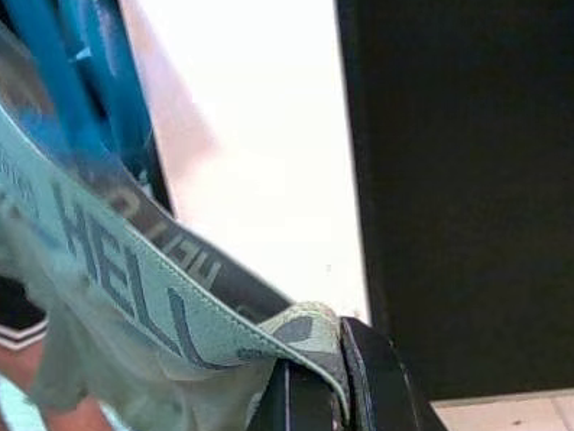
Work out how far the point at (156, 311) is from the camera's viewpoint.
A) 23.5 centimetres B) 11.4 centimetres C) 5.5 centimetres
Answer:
B
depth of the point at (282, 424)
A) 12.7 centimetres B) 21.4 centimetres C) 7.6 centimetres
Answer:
C
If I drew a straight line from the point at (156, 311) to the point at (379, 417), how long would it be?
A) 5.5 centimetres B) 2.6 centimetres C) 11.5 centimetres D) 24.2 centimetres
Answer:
A
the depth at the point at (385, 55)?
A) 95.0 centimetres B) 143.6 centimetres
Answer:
A
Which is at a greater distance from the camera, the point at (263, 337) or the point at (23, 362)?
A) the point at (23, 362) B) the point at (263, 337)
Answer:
A
